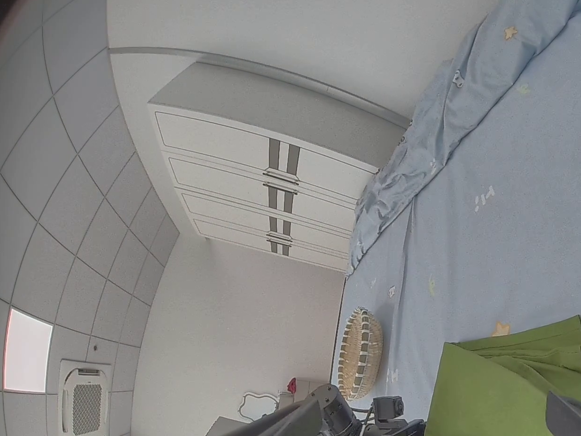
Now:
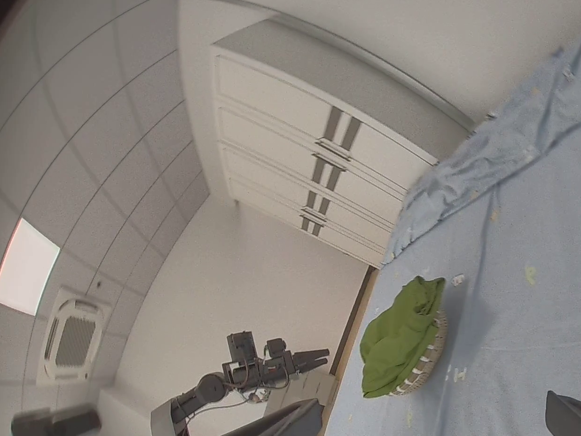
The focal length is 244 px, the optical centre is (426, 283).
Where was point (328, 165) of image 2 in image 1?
[280, 191]
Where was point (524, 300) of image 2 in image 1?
[428, 310]
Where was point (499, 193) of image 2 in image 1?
[416, 206]
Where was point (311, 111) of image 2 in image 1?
[252, 146]
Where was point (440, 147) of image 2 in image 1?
[380, 154]
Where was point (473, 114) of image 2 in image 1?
[407, 113]
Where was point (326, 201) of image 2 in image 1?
[287, 223]
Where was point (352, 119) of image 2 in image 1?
[290, 146]
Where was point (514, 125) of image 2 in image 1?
[420, 138]
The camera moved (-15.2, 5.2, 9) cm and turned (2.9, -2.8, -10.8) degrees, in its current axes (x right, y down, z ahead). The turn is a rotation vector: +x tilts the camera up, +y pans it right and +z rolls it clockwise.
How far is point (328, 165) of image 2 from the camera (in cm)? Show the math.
Same point in image 1: (280, 191)
Lens distortion: too large to triangulate
Depth ≈ 146.0 cm
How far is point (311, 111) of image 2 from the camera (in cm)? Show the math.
Same point in image 1: (252, 146)
Lens distortion: too large to triangulate
Depth ≈ 109.7 cm
